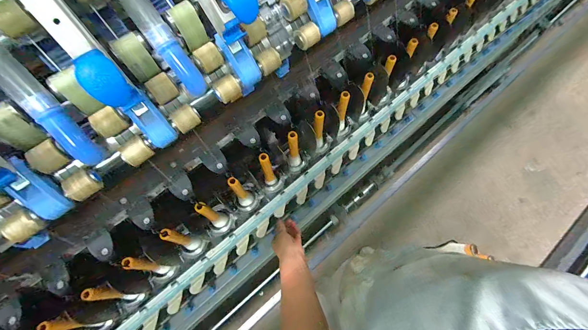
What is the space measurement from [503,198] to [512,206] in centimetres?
5.3

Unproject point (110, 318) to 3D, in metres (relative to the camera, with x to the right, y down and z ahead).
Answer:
(-0.340, 0.285, 0.499)

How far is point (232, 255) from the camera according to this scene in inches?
28.23

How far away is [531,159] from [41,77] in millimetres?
1825

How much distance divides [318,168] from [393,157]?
0.83 metres

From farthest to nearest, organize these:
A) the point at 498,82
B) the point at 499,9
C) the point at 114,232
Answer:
1. the point at 498,82
2. the point at 499,9
3. the point at 114,232

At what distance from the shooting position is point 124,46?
0.957ft

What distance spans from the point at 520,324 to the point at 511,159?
1545mm

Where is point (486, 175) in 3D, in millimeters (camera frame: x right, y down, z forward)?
(1042, 58, 1452)

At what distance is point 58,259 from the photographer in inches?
15.60

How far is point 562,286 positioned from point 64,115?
0.49m

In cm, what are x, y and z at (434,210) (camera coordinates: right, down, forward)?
(73.8, 23.8, 140.7)

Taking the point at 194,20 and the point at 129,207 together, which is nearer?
the point at 194,20

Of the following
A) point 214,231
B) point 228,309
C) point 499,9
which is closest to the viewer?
point 214,231

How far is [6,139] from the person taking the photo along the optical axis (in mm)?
270

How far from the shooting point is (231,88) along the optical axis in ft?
1.15

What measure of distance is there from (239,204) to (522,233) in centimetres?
142.0

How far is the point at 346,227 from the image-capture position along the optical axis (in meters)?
1.26

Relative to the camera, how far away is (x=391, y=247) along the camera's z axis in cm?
136.3

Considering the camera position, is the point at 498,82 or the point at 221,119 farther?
the point at 498,82

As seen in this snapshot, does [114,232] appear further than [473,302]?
Yes

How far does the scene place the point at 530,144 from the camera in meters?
1.37

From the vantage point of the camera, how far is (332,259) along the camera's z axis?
119.3 cm
